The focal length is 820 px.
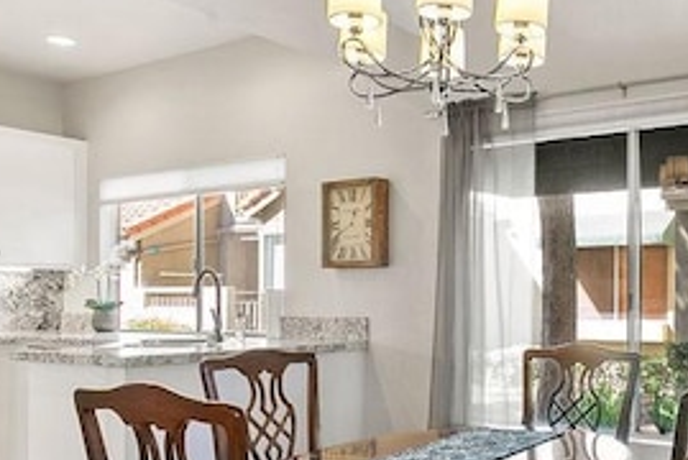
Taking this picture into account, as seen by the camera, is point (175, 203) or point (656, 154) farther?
point (175, 203)

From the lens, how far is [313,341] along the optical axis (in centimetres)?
424

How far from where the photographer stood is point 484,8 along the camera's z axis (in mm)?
3964

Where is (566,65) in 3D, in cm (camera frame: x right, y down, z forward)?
(101, -75, 364)

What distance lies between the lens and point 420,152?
4.15 meters

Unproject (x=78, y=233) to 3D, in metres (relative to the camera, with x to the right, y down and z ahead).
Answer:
(-1.78, 0.05, 6.07)

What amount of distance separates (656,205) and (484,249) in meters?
0.80

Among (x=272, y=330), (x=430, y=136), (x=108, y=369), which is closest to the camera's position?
(x=108, y=369)

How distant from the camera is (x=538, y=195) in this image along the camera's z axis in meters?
3.73

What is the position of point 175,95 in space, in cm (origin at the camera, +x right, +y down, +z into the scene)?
(-103, -83, 554)

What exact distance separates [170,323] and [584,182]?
10.3 ft

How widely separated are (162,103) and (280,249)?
1.39 metres

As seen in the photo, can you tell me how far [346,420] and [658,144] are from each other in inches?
80.4

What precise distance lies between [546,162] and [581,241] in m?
0.41

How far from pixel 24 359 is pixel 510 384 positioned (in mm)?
2052

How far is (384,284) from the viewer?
14.0 feet

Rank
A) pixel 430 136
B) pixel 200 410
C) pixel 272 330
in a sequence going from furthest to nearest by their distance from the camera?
pixel 272 330, pixel 430 136, pixel 200 410

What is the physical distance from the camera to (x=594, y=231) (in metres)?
3.60

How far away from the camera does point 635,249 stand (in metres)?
3.47

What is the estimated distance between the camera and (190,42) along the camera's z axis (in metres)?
5.26

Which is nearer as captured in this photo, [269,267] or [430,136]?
[430,136]

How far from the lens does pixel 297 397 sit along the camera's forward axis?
3963mm
